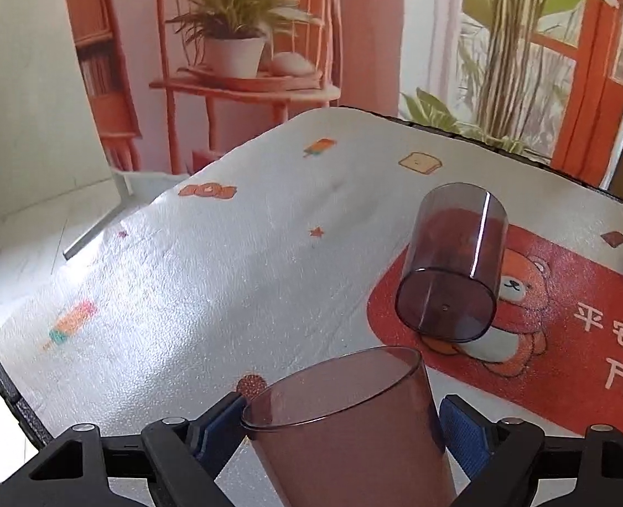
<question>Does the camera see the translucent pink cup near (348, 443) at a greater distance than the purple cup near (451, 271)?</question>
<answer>No</answer>
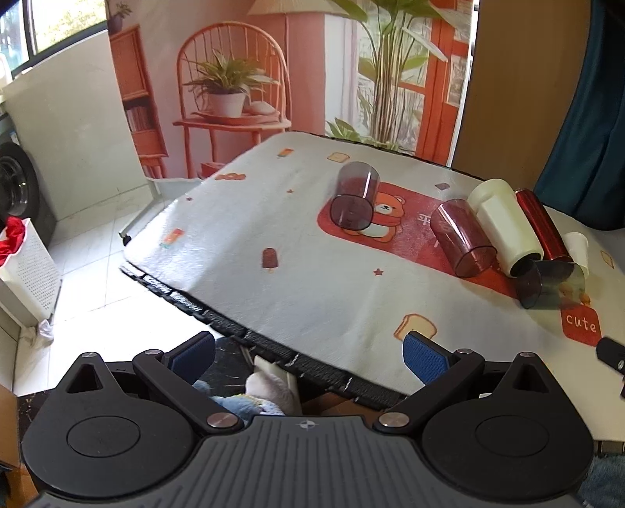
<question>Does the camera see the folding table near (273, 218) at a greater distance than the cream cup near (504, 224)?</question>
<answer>Yes</answer>
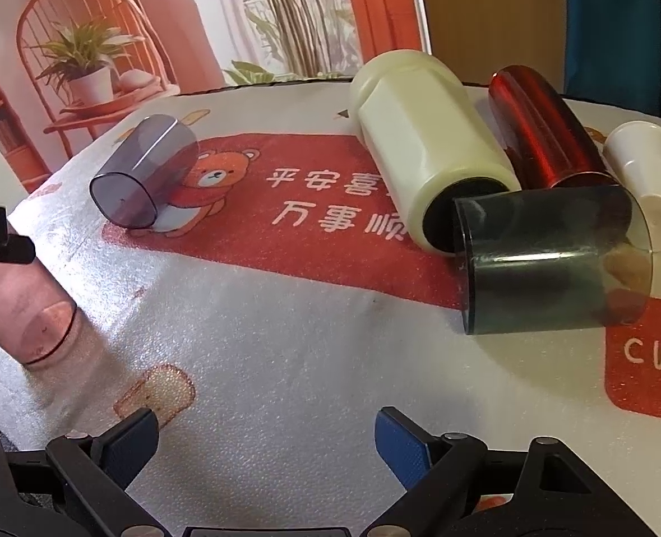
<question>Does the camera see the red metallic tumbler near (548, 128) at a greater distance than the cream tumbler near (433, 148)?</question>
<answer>Yes</answer>
